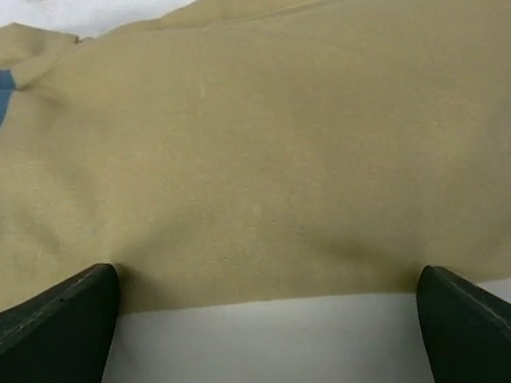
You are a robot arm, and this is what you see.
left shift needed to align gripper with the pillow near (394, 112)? No.
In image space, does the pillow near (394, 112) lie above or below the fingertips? The pillow near (394, 112) appears above the fingertips in the picture.
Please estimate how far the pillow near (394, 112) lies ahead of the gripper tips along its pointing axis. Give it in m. 0.031m in the pointing direction.
